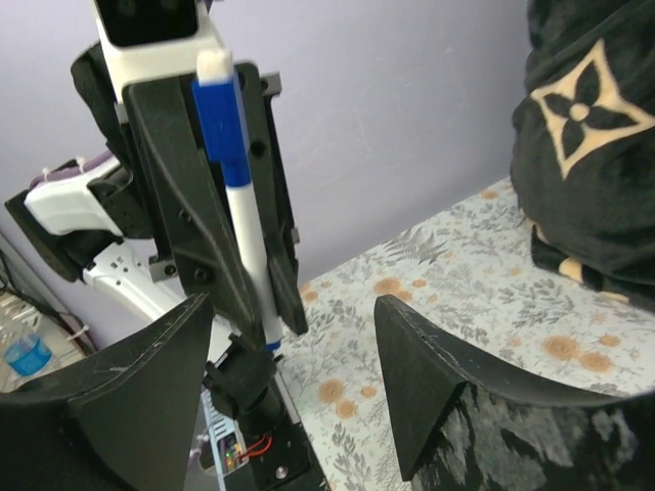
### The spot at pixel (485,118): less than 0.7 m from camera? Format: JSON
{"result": false}

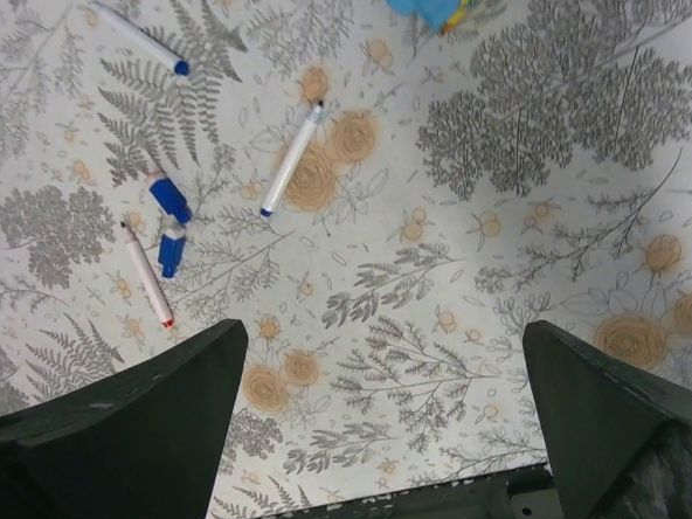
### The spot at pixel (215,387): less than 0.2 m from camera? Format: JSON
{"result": true}

